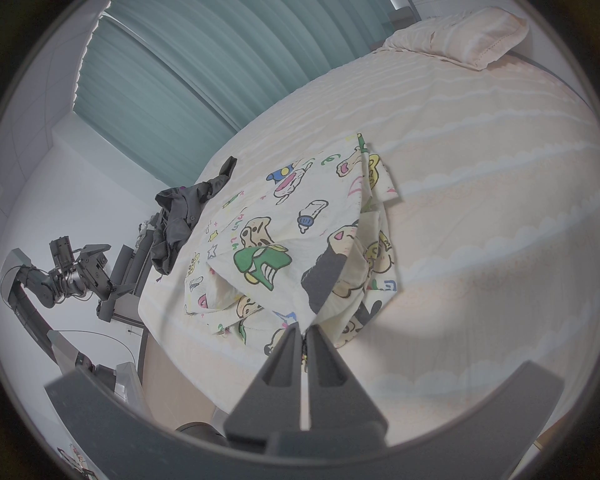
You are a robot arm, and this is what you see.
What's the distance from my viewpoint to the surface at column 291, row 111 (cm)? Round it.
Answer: 51 centimeters
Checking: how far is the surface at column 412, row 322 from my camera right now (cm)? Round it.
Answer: 8 centimeters
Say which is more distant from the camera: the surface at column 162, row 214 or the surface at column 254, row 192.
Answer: The surface at column 162, row 214
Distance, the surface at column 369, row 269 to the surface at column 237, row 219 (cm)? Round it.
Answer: 17 centimeters
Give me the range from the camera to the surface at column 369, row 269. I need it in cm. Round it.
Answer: 10 centimeters
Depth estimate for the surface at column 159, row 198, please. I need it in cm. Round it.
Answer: 49 centimeters
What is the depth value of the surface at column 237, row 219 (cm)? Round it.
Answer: 20 centimeters
